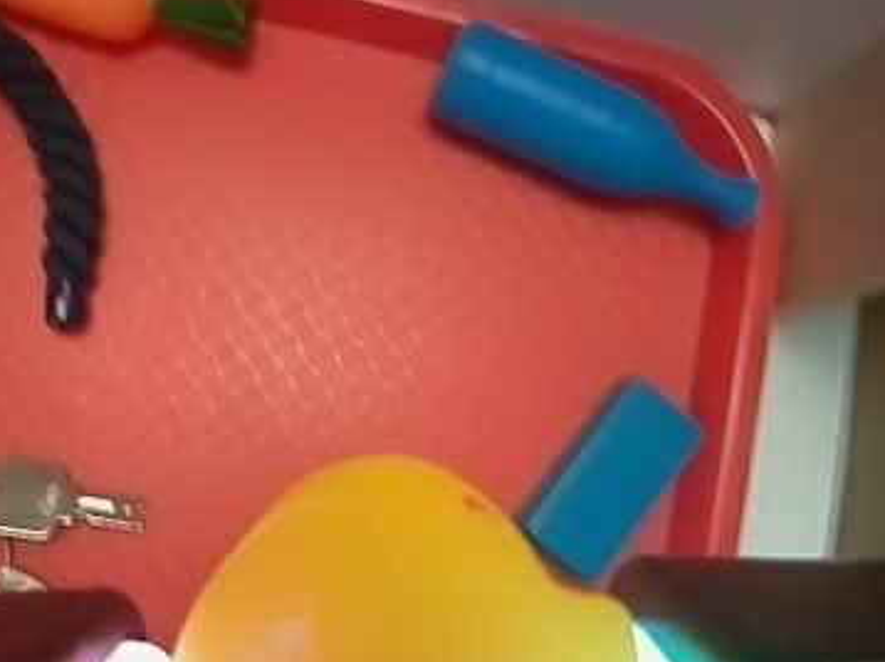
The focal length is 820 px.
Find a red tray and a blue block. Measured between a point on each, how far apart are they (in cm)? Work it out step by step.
Red tray: pixel (337, 312), depth ≈ 26.6 cm
Blue block: pixel (611, 475), depth ≈ 25.6 cm
Gap in the image plane ≈ 10.1 cm
Depth gap = 26.6 - 25.6 = 1.0 cm
Distance = √(gap in the image plane² + depth gap²) = √(10.1² + 1.0²) = 10.1 cm
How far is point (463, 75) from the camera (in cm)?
25.5
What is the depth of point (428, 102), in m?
0.278
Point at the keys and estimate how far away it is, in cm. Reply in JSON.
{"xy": [40, 497], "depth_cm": 24.3}
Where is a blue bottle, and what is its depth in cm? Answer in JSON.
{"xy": [582, 124], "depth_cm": 25.7}
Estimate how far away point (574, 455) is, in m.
0.259
